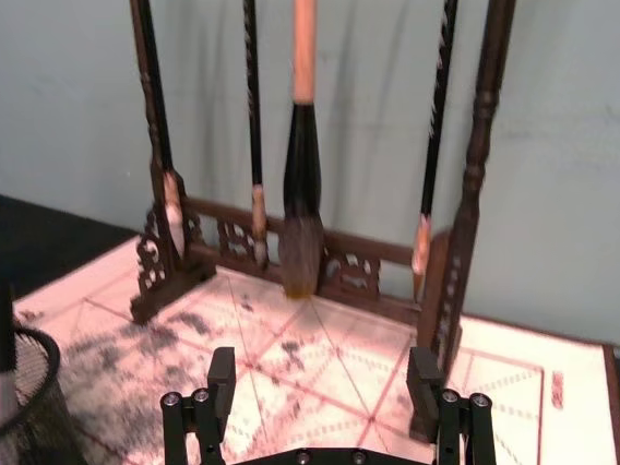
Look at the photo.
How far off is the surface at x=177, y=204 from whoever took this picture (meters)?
The estimated depth of the surface at x=177, y=204 from the camera is 0.344 meters.
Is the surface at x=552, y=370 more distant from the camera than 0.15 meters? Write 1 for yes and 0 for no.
1
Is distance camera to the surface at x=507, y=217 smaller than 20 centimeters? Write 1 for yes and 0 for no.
0
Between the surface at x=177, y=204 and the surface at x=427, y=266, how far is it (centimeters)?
The 3D distance between the surface at x=427, y=266 and the surface at x=177, y=204 comes to 20.0 centimeters.
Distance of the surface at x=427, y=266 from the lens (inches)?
The surface at x=427, y=266 appears at a camera distance of 10.6 inches.
